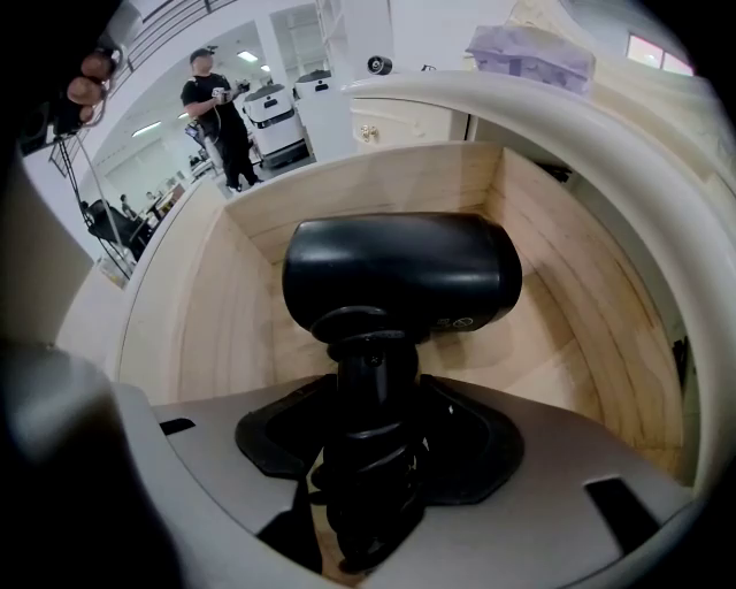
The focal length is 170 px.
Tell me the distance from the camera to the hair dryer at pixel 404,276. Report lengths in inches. Somewhere near 3.1 inches.
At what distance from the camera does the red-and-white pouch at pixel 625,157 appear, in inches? No red-and-white pouch in view, so I can't say.
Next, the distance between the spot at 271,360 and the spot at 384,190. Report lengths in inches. It's about 6.5 inches.
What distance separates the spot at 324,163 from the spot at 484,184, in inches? About 6.4 inches.
